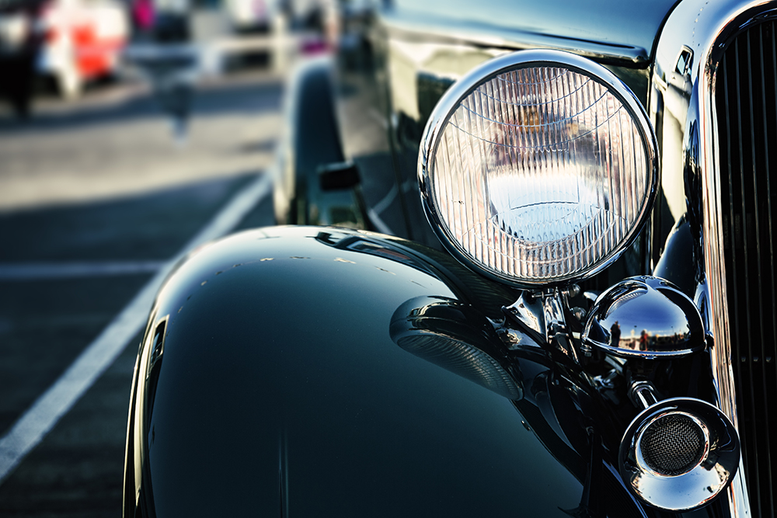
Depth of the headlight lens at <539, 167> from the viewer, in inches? ~46.7 in
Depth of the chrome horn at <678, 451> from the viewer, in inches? ~44.8 in
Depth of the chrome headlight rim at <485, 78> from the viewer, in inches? ~45.8 in
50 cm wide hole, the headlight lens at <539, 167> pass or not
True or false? True
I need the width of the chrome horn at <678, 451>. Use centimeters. ~11.4 cm
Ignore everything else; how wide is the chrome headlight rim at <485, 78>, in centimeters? ~23.9 cm
